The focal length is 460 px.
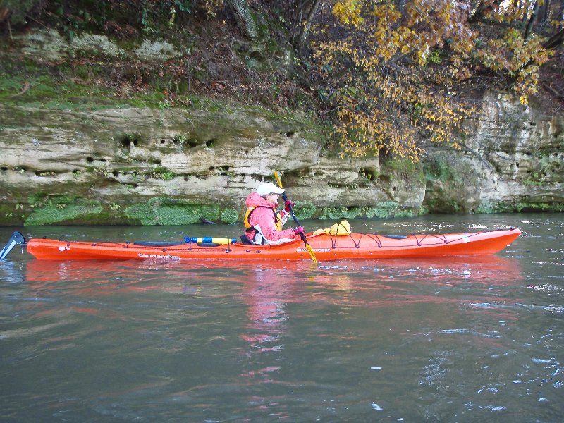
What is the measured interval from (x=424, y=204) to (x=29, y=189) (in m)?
11.1

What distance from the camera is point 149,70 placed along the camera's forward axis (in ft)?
34.2

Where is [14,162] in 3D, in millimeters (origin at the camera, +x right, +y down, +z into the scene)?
(-5237, -959, 9086)

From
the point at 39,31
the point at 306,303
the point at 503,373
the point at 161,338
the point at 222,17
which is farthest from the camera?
the point at 222,17

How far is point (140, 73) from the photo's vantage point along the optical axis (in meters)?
10.3

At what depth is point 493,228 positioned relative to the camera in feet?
33.6

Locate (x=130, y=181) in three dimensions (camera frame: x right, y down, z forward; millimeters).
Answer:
(-3324, -656, 10156)

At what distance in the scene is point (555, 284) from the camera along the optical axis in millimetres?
4977

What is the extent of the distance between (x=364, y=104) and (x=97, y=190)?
23.0 feet

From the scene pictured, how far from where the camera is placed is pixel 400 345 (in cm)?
321

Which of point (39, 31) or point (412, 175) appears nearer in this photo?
point (39, 31)

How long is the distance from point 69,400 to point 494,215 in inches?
548

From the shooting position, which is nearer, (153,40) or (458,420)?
(458,420)

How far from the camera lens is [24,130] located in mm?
8922

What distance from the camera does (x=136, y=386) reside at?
264cm

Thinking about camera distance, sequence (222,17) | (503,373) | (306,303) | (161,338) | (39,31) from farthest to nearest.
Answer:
(222,17) > (39,31) > (306,303) > (161,338) > (503,373)

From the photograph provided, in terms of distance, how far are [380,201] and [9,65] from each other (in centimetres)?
943

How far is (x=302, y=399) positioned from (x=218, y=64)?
9984mm

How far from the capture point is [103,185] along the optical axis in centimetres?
1007

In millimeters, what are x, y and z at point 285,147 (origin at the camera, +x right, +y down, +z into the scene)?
(94, -1539, 11195)

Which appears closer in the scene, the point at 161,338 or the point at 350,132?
the point at 161,338

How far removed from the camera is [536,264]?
20.3ft

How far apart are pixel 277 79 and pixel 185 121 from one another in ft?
10.0
